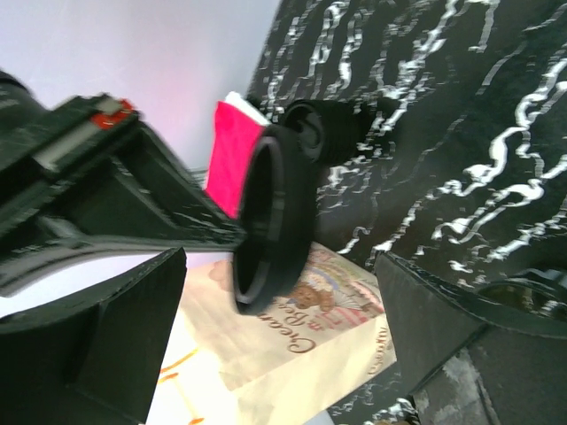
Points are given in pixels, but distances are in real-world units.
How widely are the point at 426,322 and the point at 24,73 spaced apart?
2.043 ft

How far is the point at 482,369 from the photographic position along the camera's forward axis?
7.1 centimetres

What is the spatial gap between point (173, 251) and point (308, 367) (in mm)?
262

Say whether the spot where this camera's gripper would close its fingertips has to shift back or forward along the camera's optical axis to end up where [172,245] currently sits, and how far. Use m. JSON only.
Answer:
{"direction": "forward", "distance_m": 0.026}

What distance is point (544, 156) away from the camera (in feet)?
1.001

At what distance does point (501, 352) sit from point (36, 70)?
0.639 metres

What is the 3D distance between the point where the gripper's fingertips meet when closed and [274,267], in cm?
1.8

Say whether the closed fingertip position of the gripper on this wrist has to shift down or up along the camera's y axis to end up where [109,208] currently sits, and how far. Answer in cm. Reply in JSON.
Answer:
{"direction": "up", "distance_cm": 2.3}

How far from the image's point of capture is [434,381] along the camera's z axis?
0.093 meters

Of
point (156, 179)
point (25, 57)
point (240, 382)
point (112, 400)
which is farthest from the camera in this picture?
point (25, 57)

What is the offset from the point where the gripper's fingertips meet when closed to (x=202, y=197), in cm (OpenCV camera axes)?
(-4.2, -2.9, 3.7)

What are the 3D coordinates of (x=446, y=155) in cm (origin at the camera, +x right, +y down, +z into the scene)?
(17.7, -6.6, 37.4)

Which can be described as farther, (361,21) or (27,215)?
(361,21)

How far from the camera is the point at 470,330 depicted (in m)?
0.075

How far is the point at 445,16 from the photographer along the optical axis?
34.8 cm

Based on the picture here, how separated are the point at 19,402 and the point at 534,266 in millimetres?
392

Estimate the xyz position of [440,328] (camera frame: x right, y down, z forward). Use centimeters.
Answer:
(4.1, 2.9, 9.0)

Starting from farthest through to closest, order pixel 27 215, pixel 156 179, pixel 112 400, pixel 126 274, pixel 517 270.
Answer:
pixel 517 270 → pixel 156 179 → pixel 27 215 → pixel 126 274 → pixel 112 400

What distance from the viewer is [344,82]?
1.527ft

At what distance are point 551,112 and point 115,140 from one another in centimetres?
34.2

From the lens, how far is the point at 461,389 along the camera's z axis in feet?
0.260

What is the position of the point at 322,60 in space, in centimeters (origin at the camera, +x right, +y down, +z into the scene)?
(5.3, -22.0, 48.8)

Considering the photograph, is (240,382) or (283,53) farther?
(283,53)

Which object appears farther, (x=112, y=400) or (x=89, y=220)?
(x=89, y=220)

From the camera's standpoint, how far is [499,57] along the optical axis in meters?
0.317

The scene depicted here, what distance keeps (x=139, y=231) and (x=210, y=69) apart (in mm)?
553

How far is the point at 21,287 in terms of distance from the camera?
0.570 feet
